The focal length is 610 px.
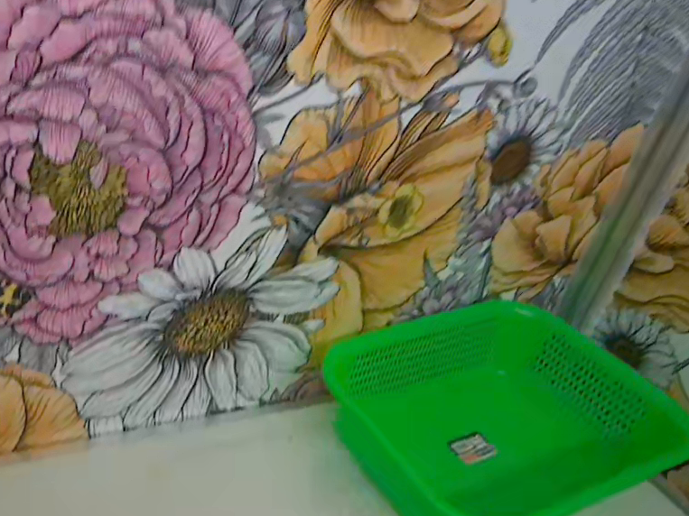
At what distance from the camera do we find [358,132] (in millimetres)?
668

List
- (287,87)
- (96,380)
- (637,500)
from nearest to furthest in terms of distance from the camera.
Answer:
(287,87)
(96,380)
(637,500)

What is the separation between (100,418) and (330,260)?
32.4cm

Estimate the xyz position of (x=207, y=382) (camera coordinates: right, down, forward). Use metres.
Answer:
(-0.170, 0.143, 0.735)

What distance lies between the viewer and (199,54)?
0.532 m

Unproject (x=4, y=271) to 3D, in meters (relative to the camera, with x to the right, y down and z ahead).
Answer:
(-0.324, 0.010, 0.523)

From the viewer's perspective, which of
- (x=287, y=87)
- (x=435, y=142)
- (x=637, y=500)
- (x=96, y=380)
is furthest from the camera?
(x=637, y=500)

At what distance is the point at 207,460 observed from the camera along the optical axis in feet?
2.261

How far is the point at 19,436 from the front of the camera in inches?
24.54

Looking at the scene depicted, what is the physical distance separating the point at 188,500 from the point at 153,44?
0.442 meters

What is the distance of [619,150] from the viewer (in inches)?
35.32

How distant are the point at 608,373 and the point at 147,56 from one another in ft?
2.216

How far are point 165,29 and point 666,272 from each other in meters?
0.715

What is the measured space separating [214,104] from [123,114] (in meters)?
0.087

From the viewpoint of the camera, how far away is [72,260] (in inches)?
21.95

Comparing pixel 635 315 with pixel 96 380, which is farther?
pixel 635 315

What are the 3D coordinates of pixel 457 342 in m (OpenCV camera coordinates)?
(0.136, 0.106, 0.894)

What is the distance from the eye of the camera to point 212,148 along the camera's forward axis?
22.98 inches

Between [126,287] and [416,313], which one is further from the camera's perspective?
[416,313]

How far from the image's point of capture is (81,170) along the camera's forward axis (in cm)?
52.1

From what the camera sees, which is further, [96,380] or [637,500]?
[637,500]

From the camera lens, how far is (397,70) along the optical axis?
65.6 centimetres

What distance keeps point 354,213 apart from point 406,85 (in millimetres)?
137
